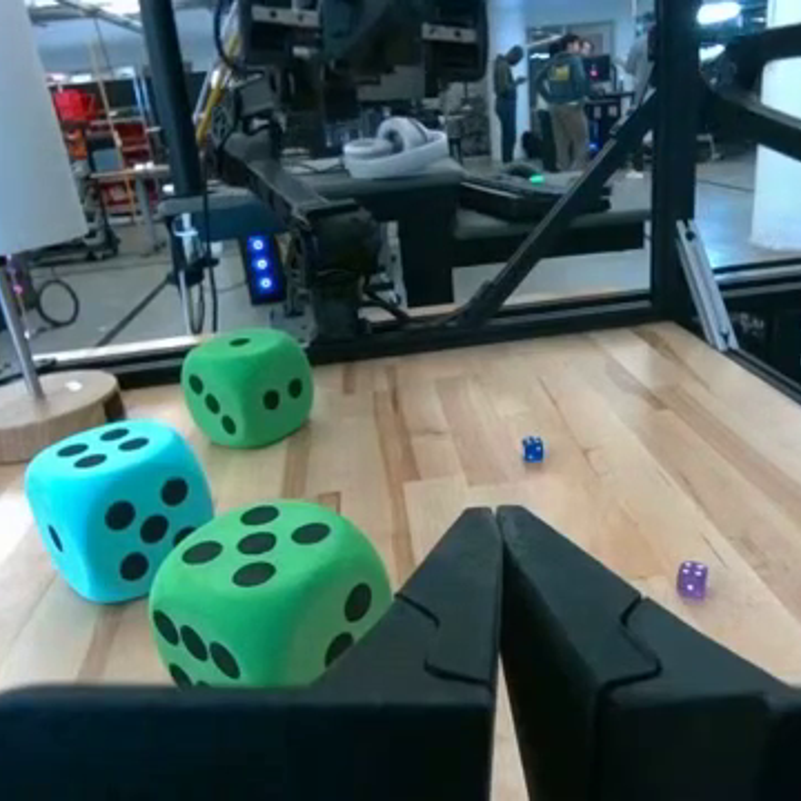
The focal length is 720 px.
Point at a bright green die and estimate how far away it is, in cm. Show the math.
Location: (250, 392)
Opposite edges: (187, 404), (310, 373)
Size in the image = sqrt((310 - 187)^2 + (404 - 373)^2) = 127 px
Actual size: about 10.6 cm
Distance = focal length * actual size / size in the image = 720 * 10.6 / 127 = 60.1 cm
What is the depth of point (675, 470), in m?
0.49
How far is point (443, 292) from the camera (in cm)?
112.1
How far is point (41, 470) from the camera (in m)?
0.40
